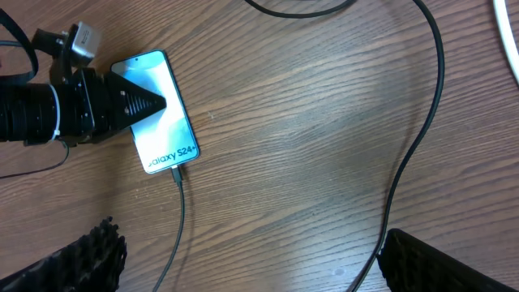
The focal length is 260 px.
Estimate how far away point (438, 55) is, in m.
0.273
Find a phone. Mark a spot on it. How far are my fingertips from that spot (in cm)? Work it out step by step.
Where the fingertips would meet: at (256, 241), depth ≈ 9.5 cm
Phone: at (165, 139), depth ≈ 36.9 cm
Ahead = object depth − fingertip depth = 36.9 − 9.5 = 27.4 cm
Right of the fingertips ≈ -12.9 cm
Down from the fingertips ≈ -4.3 cm
Straight-line distance = √(ahead² + right² + down²) = √(27.4² + (-12.9)² + (-4.3)²) = 30.6 cm
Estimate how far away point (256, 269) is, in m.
0.361
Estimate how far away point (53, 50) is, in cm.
29.3
